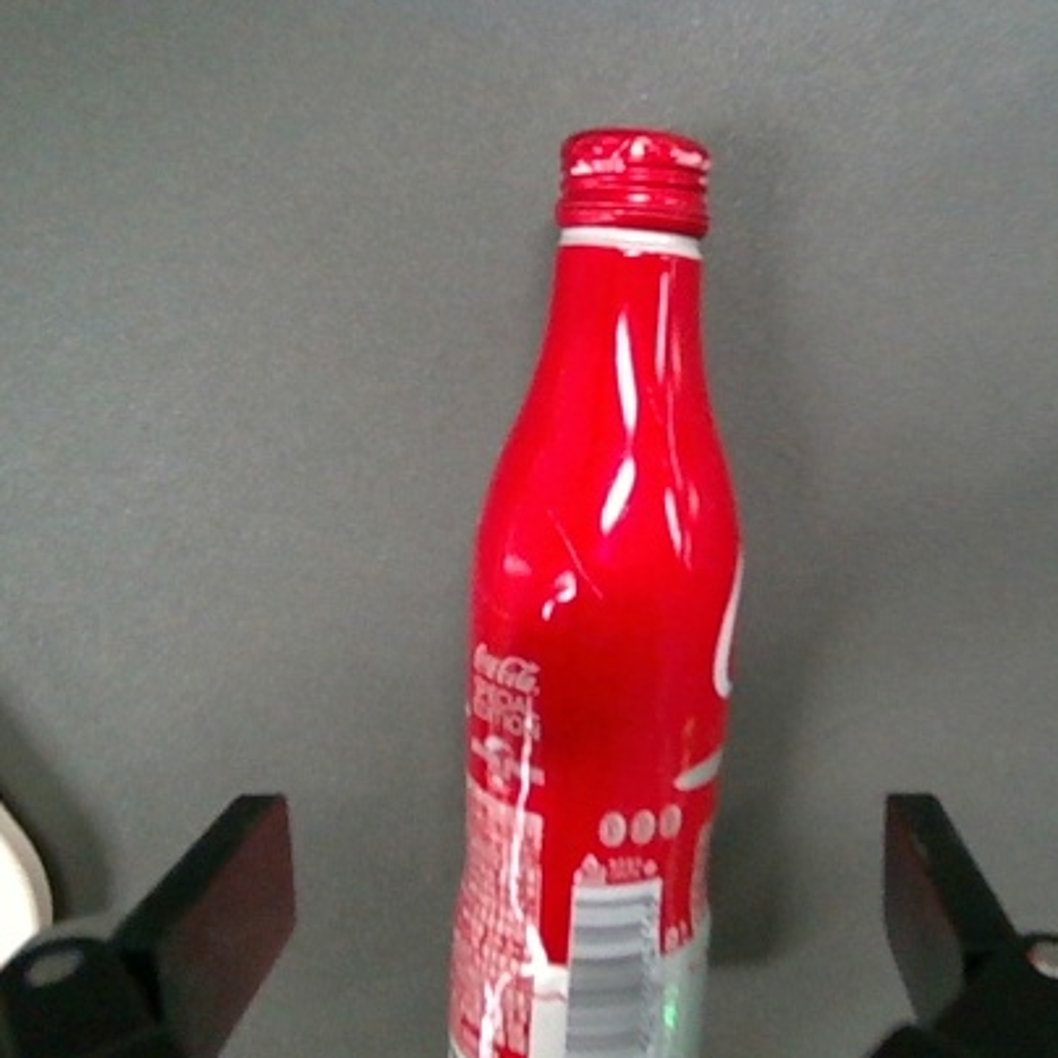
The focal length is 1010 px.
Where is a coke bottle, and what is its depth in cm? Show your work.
Pixel: (598, 676)
Opposite edges: (473, 606), (734, 623)
Apparent size = sqrt((734 - 473)^2 + (623 - 606)^2) = 262 px
Actual size: about 4.7 cm
Depth = focal length * actual size / apparent size = 1010 * 4.7 / 262 = 18.1 cm
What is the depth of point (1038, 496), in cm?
22.0
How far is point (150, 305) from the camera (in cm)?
21.6
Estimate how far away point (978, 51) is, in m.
0.209
